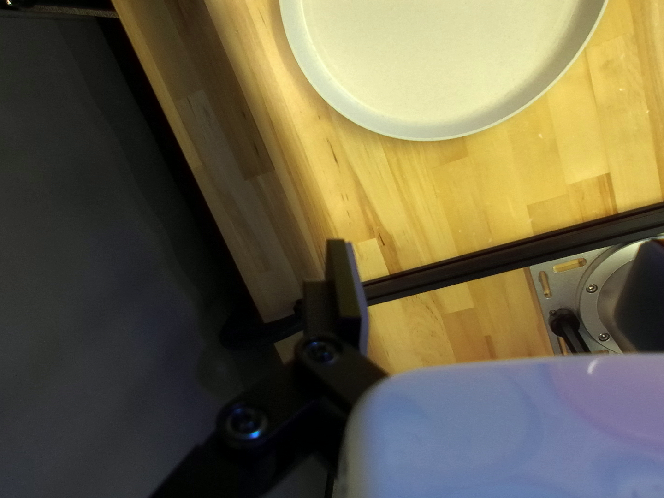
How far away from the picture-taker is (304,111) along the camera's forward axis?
45.8cm

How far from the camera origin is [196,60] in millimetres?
451

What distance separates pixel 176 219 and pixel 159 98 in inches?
8.10

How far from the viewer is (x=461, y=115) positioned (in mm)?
442

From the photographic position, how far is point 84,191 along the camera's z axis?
488 mm

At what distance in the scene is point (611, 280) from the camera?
46.4 centimetres

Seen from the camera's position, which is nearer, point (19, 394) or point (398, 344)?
point (19, 394)

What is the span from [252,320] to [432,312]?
208 mm

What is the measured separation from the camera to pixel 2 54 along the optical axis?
0.437m

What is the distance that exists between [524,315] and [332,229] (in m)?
0.212

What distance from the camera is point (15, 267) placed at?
0.382m

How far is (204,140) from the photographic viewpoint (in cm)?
48.0

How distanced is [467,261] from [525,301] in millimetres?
74

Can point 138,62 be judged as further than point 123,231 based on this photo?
No

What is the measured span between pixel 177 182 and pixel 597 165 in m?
0.498

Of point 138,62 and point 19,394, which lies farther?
point 138,62

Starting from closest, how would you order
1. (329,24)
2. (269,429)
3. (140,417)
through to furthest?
(269,429), (329,24), (140,417)

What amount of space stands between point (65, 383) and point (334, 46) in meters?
0.370

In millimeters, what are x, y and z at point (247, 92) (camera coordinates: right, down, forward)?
(-80, -147, 457)

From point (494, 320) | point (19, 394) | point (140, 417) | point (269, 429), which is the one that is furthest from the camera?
point (494, 320)

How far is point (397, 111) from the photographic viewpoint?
0.446 meters

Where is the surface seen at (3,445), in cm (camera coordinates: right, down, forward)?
(-23.4, 14.0, 32.7)

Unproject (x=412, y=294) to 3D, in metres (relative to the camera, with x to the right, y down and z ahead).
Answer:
(0.080, 0.046, 0.502)
